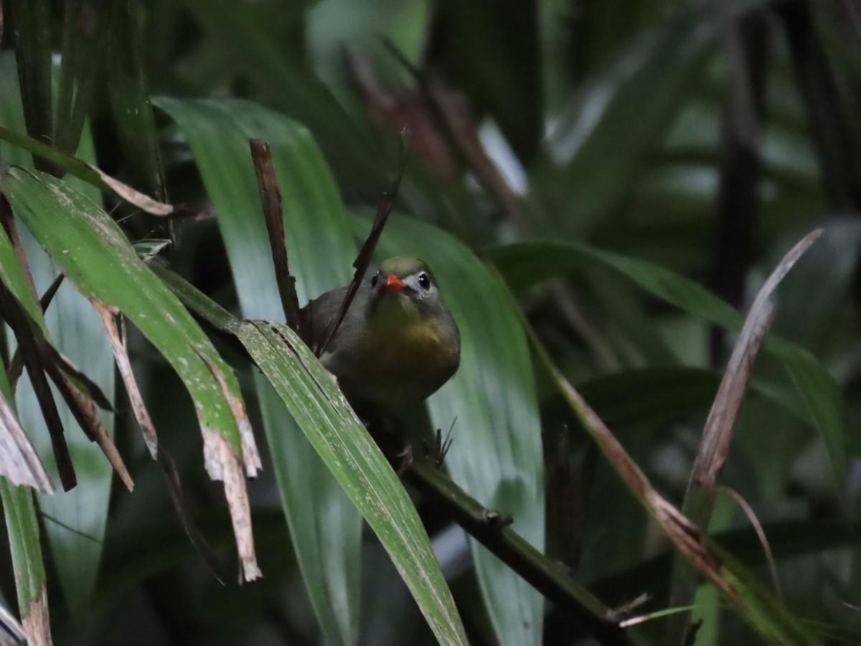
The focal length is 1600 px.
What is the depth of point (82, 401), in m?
0.54
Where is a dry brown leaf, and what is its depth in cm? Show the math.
Location: (740, 374)
Edges: (696, 485), (817, 229)
Span in the image = sqrt((817 - 696)**2 + (485 - 229)**2) = 283 px
Actual span ~ 11.1 cm
Distance = focal length * actual span / span in the image = 1600 * 11.1 / 283 = 62.8 cm
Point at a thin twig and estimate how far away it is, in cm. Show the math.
Location: (366, 248)
Edges: (319, 357), (409, 133)
Span in the image = sqrt((409 - 319)**2 + (357 - 133)**2) = 241 px
Actual span ~ 8.5 cm
Distance = focal length * actual span / span in the image = 1600 * 8.5 / 241 = 56.4 cm
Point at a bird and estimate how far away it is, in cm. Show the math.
Location: (388, 339)
Edges: (378, 414), (400, 255)
Span in the image = sqrt((400 - 378)**2 + (414 - 255)**2) = 161 px
Actual span ~ 7.8 cm
Distance = focal length * actual span / span in the image = 1600 * 7.8 / 161 = 77.5 cm
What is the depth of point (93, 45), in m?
0.61
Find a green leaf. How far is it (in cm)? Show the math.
Location: (698, 306)
Edges: (502, 246), (843, 406)
Span in the image = sqrt((843 - 502)**2 + (406 - 246)**2) = 377 px
Actual span ~ 17.8 cm
Distance = focal length * actual span / span in the image = 1600 * 17.8 / 377 = 75.5 cm
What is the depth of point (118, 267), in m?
0.55
